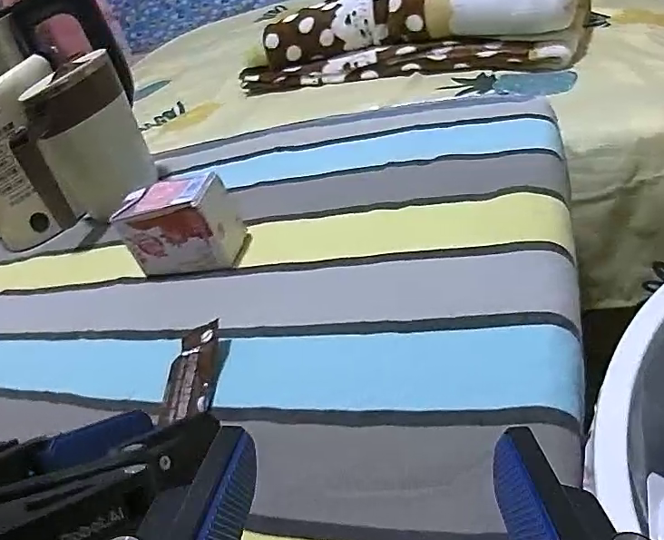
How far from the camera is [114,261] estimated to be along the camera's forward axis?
396 millimetres

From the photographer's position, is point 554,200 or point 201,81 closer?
point 554,200

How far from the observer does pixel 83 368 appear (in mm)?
304

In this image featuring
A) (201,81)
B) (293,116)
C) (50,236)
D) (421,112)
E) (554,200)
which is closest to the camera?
(554,200)

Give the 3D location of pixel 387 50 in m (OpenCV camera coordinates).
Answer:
(0.074, -0.308, 0.738)

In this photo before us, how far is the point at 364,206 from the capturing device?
34.1cm

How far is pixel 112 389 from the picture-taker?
0.922 feet

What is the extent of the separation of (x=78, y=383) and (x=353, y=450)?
0.586ft

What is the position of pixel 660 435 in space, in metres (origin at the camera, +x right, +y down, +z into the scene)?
(0.154, 0.076, 0.222)

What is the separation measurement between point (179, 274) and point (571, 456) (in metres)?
0.259

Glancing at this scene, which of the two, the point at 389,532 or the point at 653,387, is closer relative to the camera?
the point at 389,532

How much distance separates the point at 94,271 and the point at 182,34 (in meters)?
1.263

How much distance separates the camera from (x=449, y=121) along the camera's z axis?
0.399 meters

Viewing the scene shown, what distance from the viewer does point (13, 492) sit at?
14.1cm

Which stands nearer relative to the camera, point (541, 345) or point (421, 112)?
point (541, 345)

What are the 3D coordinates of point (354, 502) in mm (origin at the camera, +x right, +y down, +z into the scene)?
(7, 83, 188)

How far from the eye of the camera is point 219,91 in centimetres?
91.6

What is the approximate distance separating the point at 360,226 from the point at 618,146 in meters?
0.304

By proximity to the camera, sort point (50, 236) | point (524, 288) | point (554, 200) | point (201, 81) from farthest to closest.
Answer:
point (201, 81), point (50, 236), point (554, 200), point (524, 288)

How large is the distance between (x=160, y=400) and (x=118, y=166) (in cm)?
24.7

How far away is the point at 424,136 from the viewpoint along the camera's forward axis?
1.287ft

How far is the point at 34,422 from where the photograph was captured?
0.919 feet

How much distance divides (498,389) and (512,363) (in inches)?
0.55
